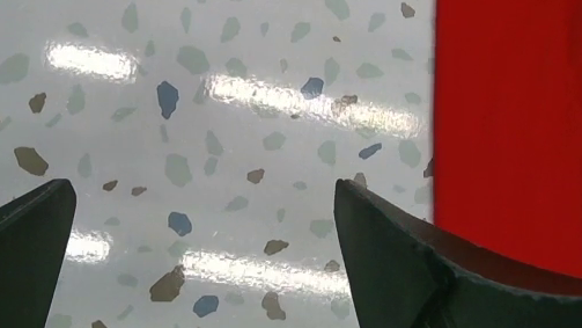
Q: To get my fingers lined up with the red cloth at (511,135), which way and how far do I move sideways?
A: It's 19.4 cm right.
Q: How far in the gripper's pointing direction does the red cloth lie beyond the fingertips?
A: About 10.2 cm along the axis.
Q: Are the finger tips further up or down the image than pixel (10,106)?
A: The finger tips are further down in the image.
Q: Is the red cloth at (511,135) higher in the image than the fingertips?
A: Yes.
